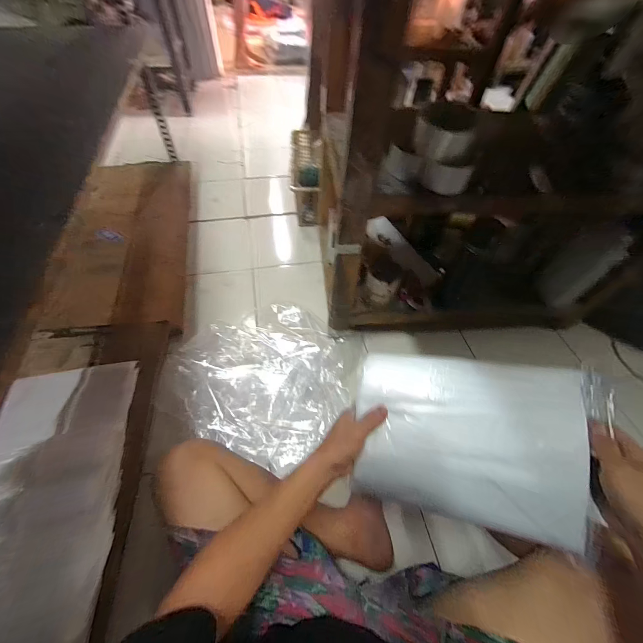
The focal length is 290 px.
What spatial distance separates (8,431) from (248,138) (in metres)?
1.62

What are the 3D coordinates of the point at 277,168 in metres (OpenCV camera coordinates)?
(-0.242, -0.836, 1.582)

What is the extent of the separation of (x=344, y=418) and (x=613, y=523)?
31.1 centimetres

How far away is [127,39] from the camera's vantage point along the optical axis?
3.385ft

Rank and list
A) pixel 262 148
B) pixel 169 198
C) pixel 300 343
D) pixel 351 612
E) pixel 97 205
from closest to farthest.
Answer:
pixel 351 612, pixel 300 343, pixel 97 205, pixel 169 198, pixel 262 148

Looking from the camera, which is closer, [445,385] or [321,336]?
[445,385]

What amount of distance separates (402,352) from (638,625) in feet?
1.81

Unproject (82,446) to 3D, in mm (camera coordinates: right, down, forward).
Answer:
(-460, 241, 558)

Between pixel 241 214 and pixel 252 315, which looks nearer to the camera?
pixel 252 315

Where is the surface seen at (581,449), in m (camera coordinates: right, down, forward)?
(0.311, 0.153, 0.346)

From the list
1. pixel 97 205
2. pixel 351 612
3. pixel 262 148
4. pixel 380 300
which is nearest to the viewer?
pixel 351 612

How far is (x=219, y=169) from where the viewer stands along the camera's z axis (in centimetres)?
131.5

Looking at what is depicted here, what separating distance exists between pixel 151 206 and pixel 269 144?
857 millimetres

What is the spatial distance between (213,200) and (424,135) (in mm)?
950

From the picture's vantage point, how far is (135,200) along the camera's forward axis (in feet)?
3.64

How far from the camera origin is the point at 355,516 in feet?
1.77

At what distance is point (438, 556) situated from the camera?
0.55 meters

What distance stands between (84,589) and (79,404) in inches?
13.10

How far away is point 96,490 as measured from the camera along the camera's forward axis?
21.44 inches

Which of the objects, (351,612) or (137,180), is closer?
(351,612)

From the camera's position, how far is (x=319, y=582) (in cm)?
41.1

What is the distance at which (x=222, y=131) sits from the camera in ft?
5.22

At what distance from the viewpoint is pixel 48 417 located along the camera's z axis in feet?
2.33
